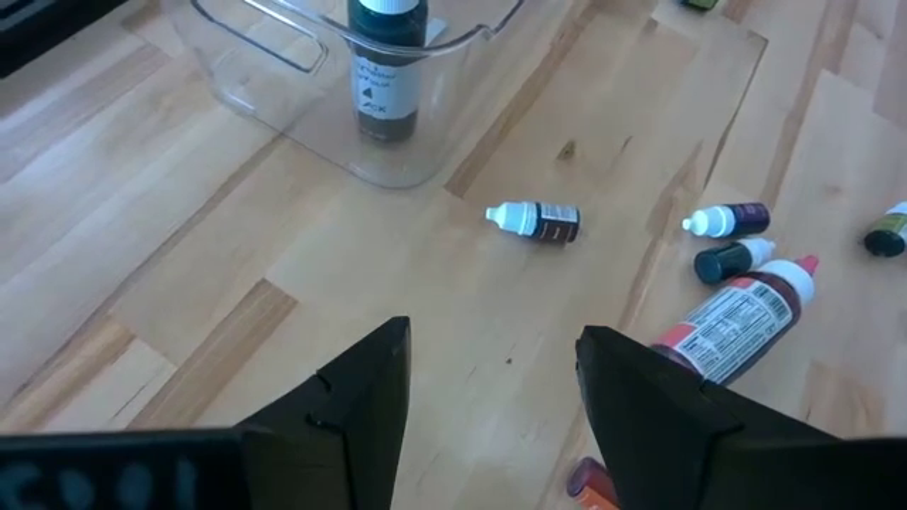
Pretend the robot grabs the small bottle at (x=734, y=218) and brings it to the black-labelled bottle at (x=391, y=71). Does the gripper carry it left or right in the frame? left
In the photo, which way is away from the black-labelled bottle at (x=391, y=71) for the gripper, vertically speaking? down
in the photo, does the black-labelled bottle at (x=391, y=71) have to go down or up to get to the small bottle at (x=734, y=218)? down
